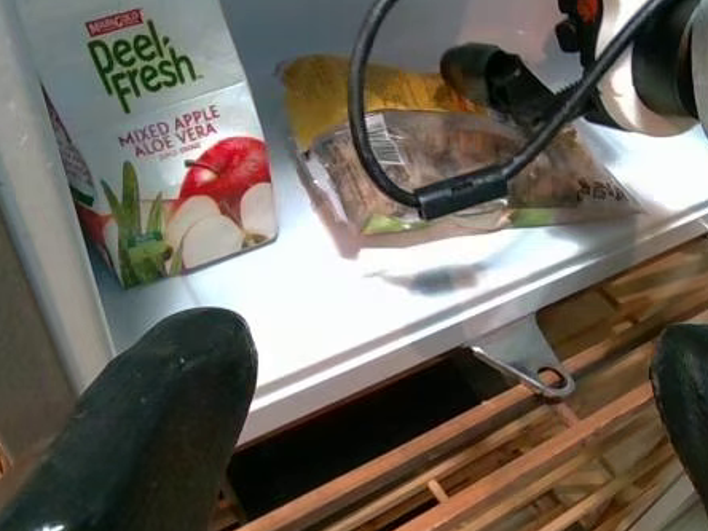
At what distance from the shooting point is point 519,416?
0.291 meters

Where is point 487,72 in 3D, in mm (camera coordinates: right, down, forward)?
(61, -88, 291)

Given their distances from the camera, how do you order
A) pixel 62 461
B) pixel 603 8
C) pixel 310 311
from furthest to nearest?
pixel 310 311 > pixel 603 8 > pixel 62 461

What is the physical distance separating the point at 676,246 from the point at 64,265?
0.331m

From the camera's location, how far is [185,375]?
0.248 ft

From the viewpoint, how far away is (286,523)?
23.0 centimetres

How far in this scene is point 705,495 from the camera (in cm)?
8.4

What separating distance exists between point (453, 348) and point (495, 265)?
42 millimetres

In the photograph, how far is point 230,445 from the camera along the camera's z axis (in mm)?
94

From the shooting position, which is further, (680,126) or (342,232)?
(342,232)

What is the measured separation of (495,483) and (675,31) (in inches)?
6.66

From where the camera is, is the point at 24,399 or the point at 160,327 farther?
the point at 24,399

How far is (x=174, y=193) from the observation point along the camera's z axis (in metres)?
0.243

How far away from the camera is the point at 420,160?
0.293 meters

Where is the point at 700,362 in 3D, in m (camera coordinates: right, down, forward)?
(0.048, 0.014, 0.085)

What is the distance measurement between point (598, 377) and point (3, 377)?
9.90 inches

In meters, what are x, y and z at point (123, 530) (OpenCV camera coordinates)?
(-0.022, 0.025, 0.062)

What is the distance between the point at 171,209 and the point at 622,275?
24.2 cm

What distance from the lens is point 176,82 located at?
231 millimetres

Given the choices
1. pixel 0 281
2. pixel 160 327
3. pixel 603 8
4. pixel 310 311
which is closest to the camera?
pixel 160 327

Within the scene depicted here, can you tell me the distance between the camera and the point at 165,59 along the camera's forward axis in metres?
0.226

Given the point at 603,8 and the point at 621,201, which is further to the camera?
the point at 621,201

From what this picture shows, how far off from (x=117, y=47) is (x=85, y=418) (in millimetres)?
181
